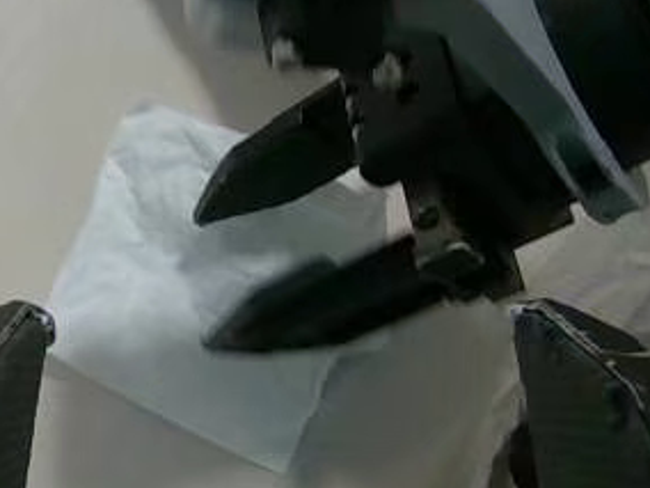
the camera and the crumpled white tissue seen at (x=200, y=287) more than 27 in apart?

No

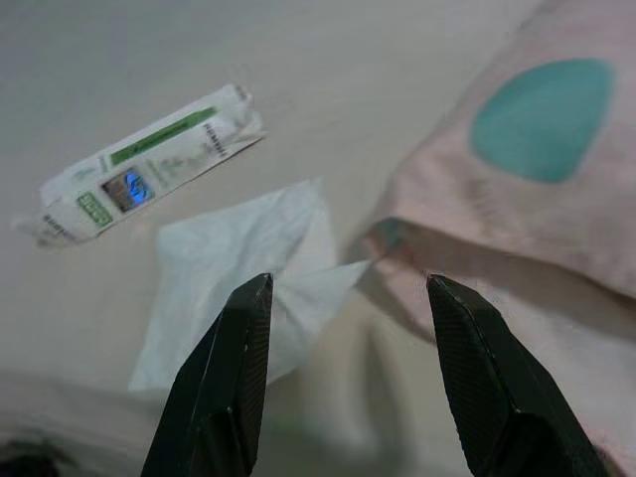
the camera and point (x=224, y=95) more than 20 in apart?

No

